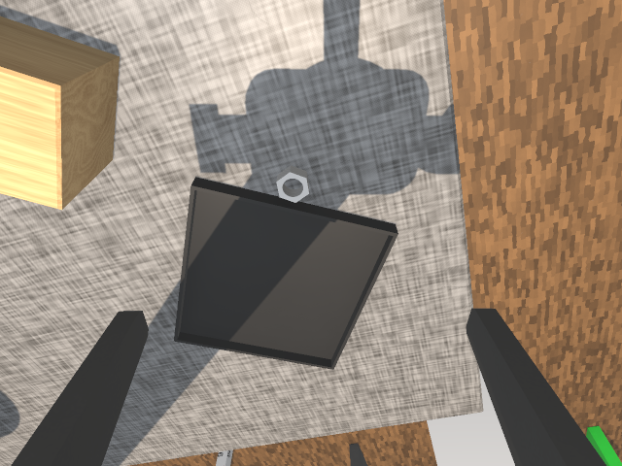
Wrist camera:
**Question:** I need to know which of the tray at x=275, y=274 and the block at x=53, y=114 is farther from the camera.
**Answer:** The tray.

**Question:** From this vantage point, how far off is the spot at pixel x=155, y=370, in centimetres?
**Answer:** 31.2 cm.

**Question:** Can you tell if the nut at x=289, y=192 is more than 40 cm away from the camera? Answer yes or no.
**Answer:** No.

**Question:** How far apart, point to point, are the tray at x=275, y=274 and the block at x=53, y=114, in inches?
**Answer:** 5.7 in.

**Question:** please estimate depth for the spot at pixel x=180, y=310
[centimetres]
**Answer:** 26.1 cm.

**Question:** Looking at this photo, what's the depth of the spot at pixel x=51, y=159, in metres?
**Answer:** 0.154 m.

